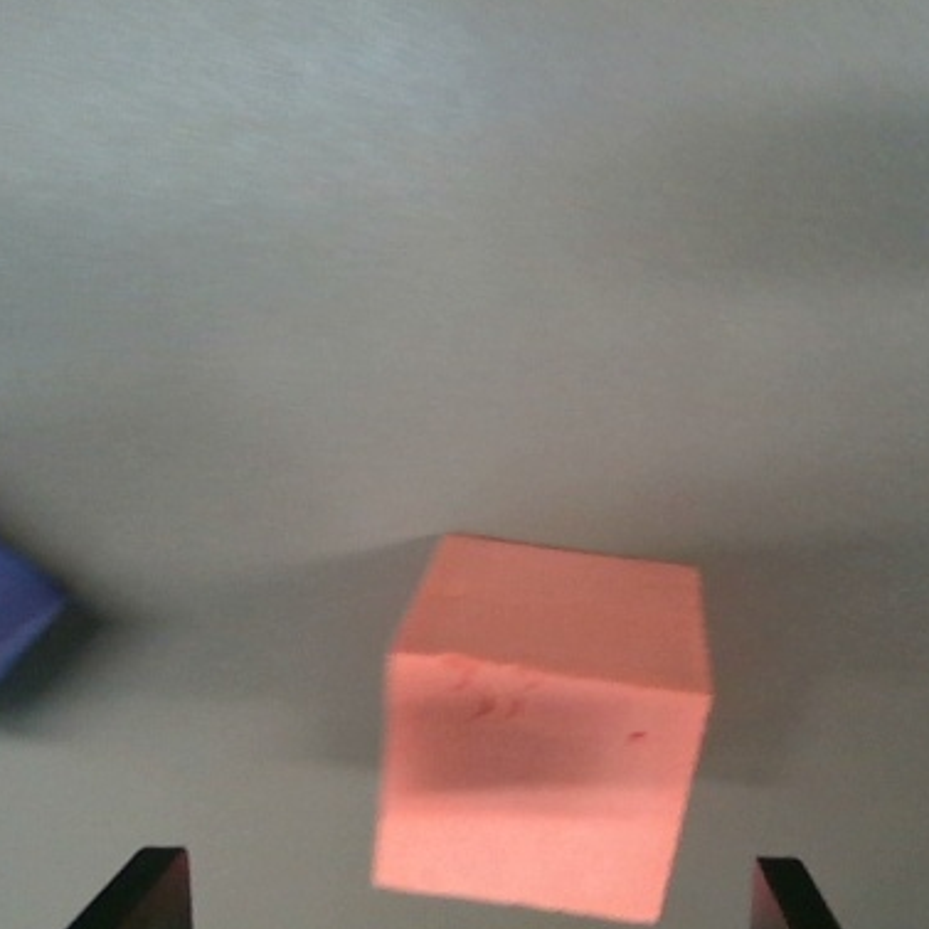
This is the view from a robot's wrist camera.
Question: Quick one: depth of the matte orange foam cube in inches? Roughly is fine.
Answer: 7 inches

